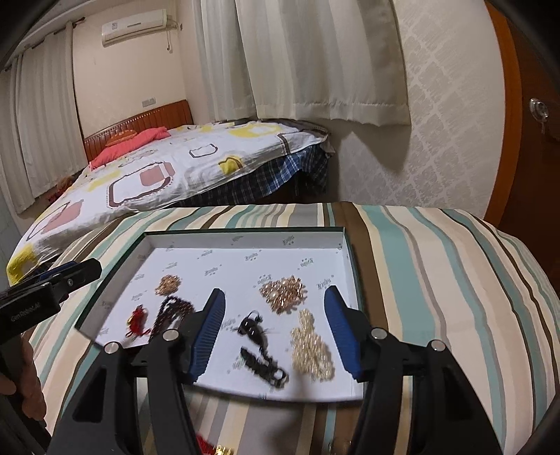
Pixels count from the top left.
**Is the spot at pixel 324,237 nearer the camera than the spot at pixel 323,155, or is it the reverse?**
The nearer one is the spot at pixel 324,237.

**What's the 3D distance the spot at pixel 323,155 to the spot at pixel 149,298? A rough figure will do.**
That's roughly 894mm.

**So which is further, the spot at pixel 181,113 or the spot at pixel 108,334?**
Farther: the spot at pixel 181,113

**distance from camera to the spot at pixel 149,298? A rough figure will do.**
It's about 253mm away.

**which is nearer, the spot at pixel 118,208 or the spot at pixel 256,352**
The spot at pixel 256,352 is closer.

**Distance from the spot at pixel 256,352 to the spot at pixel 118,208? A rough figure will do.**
That's roughly 617mm.

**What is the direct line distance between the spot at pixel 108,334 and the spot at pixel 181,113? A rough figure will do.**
Looks like 2756mm.

